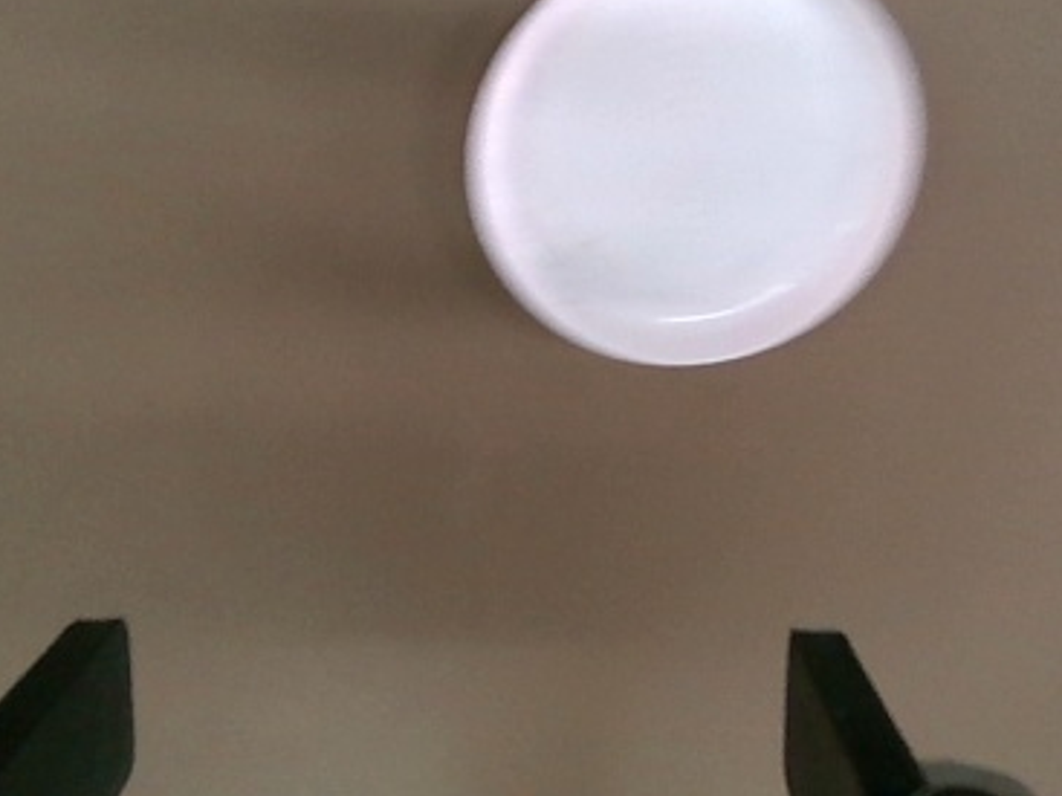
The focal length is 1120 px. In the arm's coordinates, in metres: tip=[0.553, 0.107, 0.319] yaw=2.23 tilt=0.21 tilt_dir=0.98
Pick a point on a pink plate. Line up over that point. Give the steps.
Pink plate: pixel (695, 149)
Going straight down, the gripper lands at: (454, 147)
Gap right in the picture ≈ 0.104 m
Gap up in the picture ≈ -0.005 m
Picture right, in the arm's axes = (cos(yaw), sin(yaw)) = (cos(2.23), sin(2.23)) = (-0.612, 0.790)
Picture up, in the arm's axes = (-sin(yaw), cos(yaw)) = (-0.790, -0.612)
Move = gap right · picture right + gap up · picture up = 0.104 · (-0.612, 0.790) + (-0.005) · (-0.790, -0.612) = (-0.060, 0.085) m
Target = tip + move = (0.553, 0.107) + (-0.060, 0.085) = (0.493, 0.192) m
Distance to move = √((-0.060)² + 0.085²) = 0.104 m
Lined up to begin with (within 0.02 m)? 0.104 ≥ 0.02, so no
